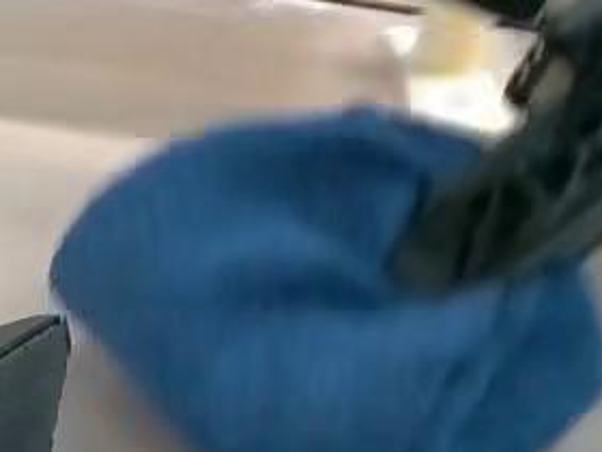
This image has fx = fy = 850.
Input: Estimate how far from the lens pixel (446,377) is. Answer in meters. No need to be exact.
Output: approx. 0.14 m
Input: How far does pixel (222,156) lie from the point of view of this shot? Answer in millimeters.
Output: approx. 167 mm
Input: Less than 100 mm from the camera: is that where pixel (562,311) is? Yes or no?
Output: no
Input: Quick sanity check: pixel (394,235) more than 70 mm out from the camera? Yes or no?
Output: yes
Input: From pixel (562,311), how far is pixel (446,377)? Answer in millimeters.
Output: approx. 38 mm
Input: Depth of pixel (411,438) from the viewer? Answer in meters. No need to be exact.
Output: approx. 0.13 m
